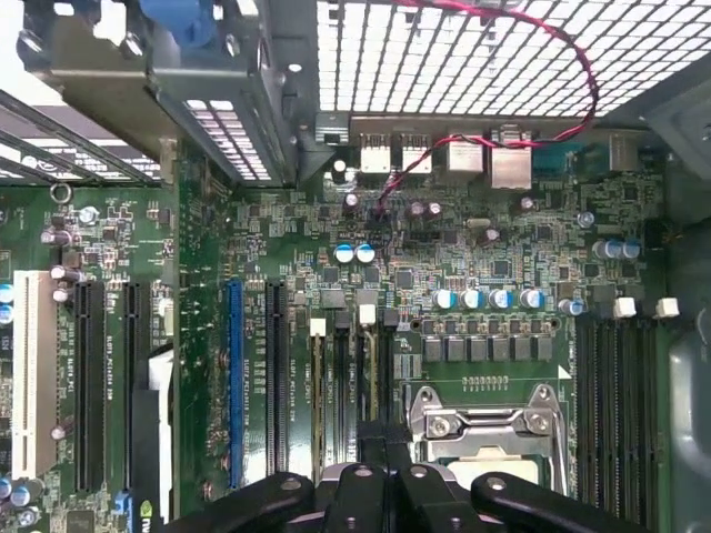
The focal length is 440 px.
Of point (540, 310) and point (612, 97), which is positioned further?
point (540, 310)

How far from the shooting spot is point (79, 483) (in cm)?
18.4

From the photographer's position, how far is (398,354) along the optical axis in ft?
0.66

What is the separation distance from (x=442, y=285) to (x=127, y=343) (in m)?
0.14

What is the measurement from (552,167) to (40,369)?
9.53 inches

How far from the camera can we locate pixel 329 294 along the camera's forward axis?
0.20 m

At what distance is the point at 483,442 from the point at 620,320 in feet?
0.27

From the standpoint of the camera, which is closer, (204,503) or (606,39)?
(606,39)

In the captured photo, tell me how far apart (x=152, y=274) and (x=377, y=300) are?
0.332 ft

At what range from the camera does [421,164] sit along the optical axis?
0.19 metres

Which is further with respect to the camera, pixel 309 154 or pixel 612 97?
pixel 309 154

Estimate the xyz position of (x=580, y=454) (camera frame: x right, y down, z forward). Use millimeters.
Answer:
(106, 85, 205)

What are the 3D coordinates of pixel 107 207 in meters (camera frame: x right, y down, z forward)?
(-0.111, -0.030, 0.196)

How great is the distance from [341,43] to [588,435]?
0.20 m

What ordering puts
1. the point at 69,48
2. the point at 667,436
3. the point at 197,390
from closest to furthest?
the point at 69,48 → the point at 197,390 → the point at 667,436

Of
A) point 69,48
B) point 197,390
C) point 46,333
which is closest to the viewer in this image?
point 69,48

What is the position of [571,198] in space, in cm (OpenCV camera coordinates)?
(10.4, -3.6, 20.9)

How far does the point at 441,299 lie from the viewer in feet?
0.64

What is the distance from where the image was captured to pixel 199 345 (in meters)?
0.14

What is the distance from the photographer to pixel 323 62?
0.416 feet

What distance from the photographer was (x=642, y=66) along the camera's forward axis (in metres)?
0.13

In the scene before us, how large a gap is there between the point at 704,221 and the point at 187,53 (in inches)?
8.11

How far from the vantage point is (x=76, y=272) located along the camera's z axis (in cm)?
19.0
